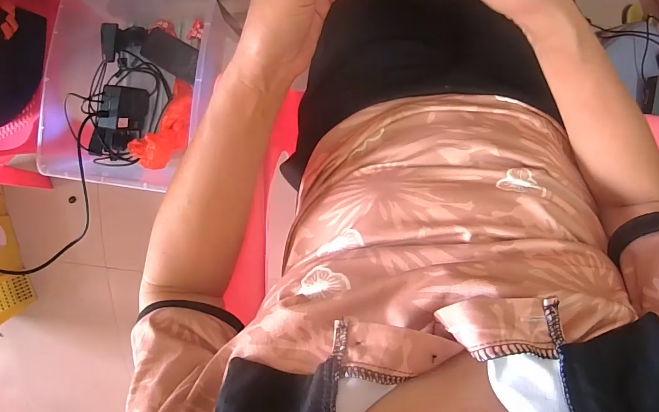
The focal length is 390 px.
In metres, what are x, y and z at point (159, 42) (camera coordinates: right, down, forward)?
(-0.289, -0.259, 0.563)

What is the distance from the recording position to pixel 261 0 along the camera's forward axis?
0.239 meters

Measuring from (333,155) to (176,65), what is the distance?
372 mm

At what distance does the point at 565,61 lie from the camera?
211 mm

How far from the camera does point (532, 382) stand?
6.13 inches

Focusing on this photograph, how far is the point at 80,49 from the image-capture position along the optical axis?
1.779 ft

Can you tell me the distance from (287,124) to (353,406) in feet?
1.082

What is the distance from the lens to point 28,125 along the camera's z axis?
548 millimetres

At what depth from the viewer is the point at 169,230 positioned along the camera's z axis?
0.300 metres

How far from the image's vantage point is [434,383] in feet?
0.620

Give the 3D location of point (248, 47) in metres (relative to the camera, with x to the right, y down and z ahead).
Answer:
(-0.058, -0.109, 0.252)

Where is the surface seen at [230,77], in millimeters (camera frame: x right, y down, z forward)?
(-73, -90, 264)

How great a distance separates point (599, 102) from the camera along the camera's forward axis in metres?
0.222

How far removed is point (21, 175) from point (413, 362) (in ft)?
3.694

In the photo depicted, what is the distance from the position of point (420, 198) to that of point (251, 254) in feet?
0.578

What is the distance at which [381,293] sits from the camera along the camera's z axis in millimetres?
220
